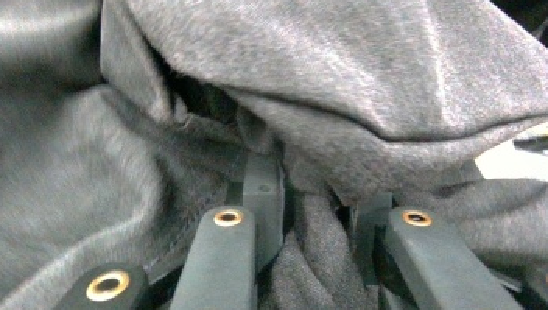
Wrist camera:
pixel (332,251) distance from viewpoint ... 0.08 m.
pixel (351,116) ↔ pixel (358,31) distance ... 0.02 m.
spatial distance pixel (215,59) to pixel (343,162) ... 0.04 m.
point-to-point distance the grey cloth at (330,50)–pixel (494,33) ... 0.04 m.
